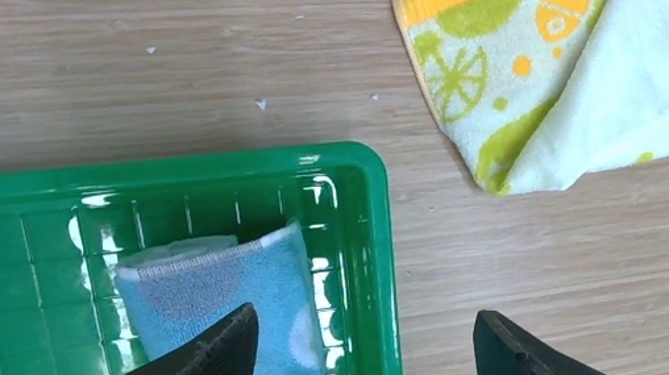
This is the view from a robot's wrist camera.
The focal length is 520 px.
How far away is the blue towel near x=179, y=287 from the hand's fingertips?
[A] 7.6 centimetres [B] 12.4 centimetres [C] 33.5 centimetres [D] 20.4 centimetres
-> B
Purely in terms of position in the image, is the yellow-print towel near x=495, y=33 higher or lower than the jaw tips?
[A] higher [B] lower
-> A
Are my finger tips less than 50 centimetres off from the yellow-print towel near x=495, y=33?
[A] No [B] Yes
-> B
